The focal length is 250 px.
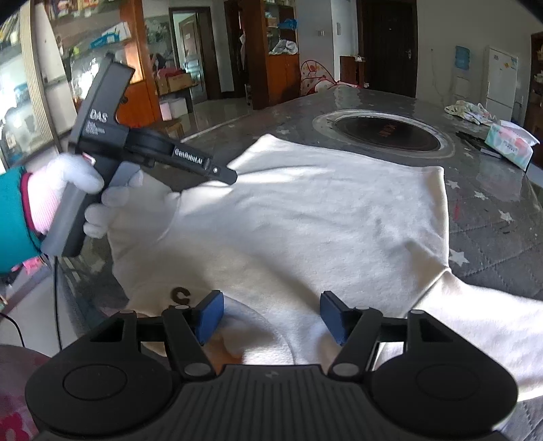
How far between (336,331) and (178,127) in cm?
215.0

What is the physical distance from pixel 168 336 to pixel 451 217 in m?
0.29

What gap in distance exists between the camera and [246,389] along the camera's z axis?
0.05 metres

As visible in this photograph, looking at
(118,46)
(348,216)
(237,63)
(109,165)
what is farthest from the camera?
(237,63)

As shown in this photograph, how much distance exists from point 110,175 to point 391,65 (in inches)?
184.49

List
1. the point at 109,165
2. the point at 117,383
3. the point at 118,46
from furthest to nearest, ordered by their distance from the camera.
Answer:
the point at 118,46 → the point at 109,165 → the point at 117,383

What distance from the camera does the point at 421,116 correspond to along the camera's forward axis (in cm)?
57.2

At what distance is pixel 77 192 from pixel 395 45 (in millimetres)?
4752

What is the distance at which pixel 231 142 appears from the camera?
43.3cm

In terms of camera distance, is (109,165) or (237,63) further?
(237,63)

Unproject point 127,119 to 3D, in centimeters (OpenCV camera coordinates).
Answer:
(-118.8, -95.2, 168.2)

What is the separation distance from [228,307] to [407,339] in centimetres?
12.3

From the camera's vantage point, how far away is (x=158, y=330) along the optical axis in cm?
8.0

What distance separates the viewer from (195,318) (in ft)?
0.31

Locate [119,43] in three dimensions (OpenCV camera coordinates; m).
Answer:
(-1.295, -1.632, 1.377)

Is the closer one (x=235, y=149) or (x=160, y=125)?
(x=235, y=149)

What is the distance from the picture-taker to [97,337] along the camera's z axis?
61 mm

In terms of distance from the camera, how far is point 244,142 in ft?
1.39

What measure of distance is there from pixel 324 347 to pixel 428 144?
452 millimetres

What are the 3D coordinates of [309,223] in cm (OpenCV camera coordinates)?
(3.6, -1.1, 23.3)

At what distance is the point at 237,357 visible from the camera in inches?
5.44

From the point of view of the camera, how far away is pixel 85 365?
0.152 feet

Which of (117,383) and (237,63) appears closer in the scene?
(117,383)
